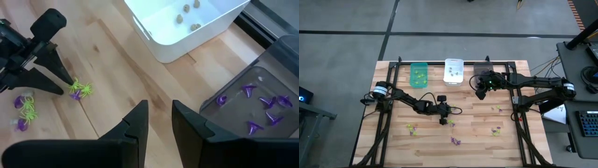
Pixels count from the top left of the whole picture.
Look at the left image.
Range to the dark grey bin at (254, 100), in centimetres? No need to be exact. 26 centimetres
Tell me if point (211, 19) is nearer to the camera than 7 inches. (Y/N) N
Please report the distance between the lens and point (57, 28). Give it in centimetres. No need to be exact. 23 centimetres
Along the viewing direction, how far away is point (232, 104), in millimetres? 265 millimetres
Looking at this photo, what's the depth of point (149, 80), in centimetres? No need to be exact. 29 centimetres
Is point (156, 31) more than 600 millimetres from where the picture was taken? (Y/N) N
